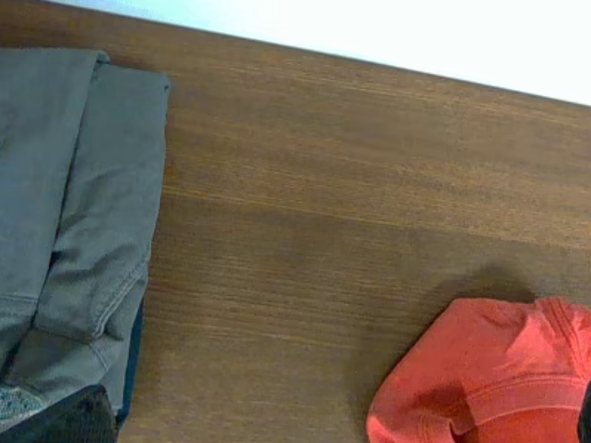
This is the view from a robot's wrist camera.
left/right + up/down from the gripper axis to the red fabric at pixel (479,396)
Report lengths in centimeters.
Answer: right: 9.0 cm, down: 17.5 cm
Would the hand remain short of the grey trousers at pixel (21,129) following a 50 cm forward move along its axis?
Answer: nope
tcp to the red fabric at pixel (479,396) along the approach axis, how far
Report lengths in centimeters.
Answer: 18.4 cm
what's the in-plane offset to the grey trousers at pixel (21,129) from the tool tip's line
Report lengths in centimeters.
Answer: left: 20.4 cm, up: 0.4 cm
